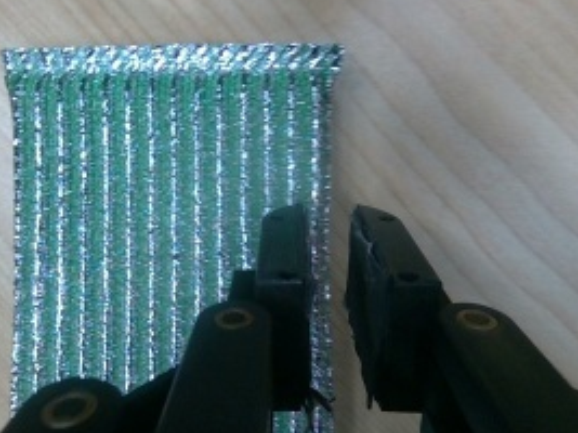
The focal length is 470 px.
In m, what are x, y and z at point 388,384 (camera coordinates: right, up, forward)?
(0.017, -0.028, 0.078)

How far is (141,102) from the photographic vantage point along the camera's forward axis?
0.391ft

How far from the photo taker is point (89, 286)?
0.120m

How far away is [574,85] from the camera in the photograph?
0.444ft

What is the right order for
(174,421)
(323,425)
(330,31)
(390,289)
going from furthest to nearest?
(330,31) → (323,425) → (390,289) → (174,421)

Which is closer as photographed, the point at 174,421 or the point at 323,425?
the point at 174,421

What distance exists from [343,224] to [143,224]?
0.172ft

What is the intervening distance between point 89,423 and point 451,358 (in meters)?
0.048

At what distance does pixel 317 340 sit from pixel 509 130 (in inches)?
3.18

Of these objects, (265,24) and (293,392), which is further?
(265,24)

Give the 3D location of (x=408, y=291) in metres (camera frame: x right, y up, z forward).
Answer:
(0.019, -0.012, 0.074)

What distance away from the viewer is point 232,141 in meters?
0.120

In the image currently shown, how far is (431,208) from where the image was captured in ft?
0.444

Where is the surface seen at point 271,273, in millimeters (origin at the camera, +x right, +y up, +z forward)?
(-3, -10, 79)

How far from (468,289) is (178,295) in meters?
0.081

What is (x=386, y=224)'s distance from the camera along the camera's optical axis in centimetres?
9.7

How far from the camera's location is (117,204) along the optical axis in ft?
0.393

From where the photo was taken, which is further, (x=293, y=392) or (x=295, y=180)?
(x=295, y=180)

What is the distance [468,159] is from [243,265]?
0.071m

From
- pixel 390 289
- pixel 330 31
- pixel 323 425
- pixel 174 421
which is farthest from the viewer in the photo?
pixel 330 31

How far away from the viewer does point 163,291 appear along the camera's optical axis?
0.121 meters

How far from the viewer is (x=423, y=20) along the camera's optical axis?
0.137 metres
